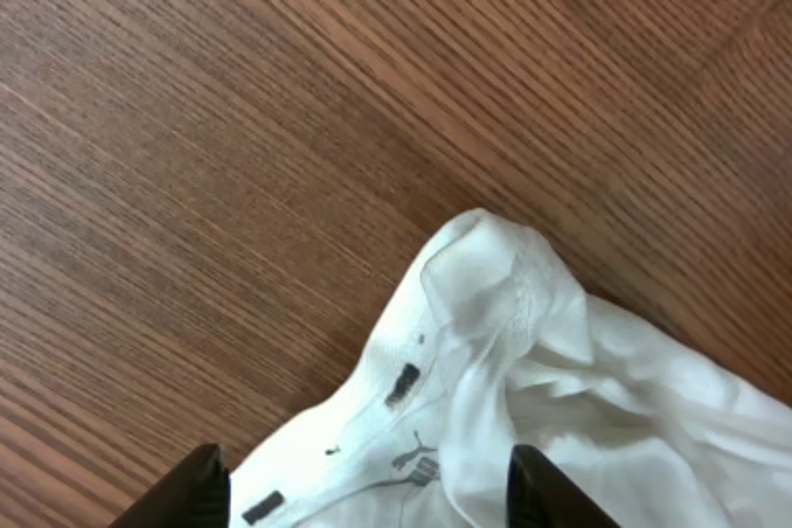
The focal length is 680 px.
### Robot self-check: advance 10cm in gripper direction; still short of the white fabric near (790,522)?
no

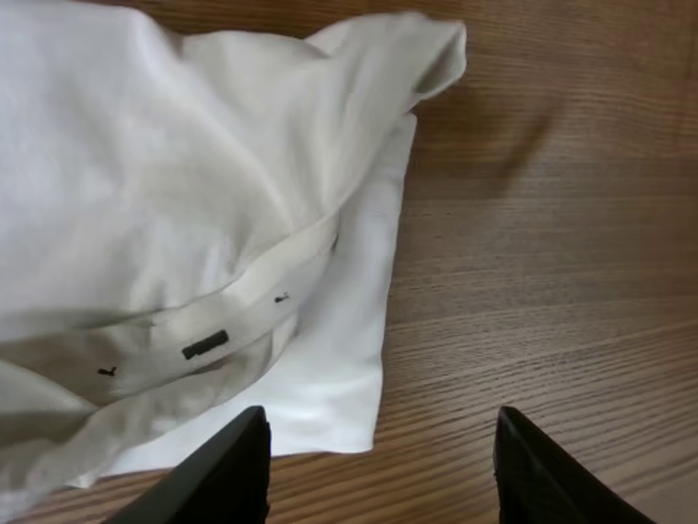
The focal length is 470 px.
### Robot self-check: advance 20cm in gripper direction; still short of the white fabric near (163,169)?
no

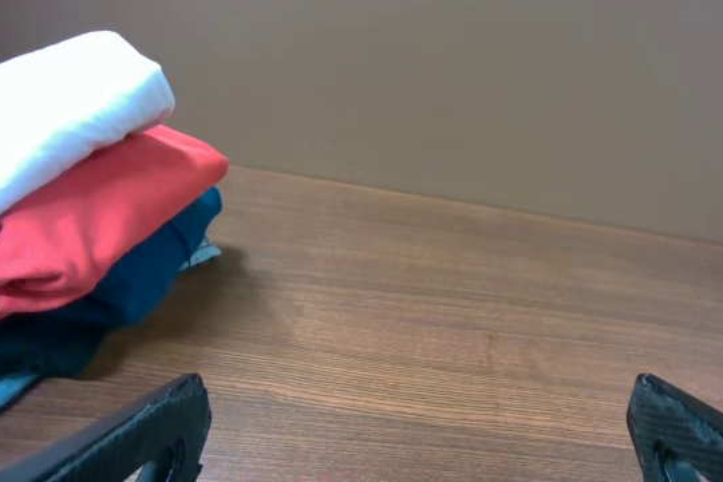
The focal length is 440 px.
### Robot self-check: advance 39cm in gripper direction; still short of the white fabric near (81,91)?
no

